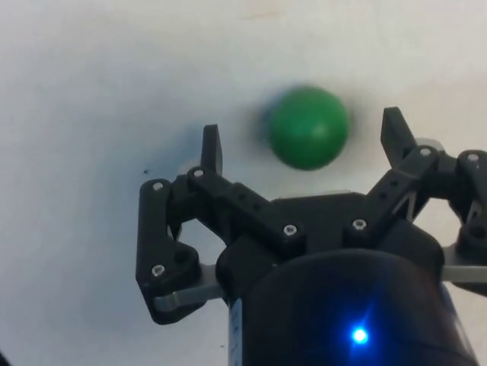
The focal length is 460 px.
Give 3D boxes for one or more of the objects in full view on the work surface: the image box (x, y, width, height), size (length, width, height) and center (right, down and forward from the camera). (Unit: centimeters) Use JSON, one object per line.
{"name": "green ball", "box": [270, 87, 79, 83], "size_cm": [3.9, 3.5, 4.5], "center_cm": [3.3, -3.4, 24.9]}

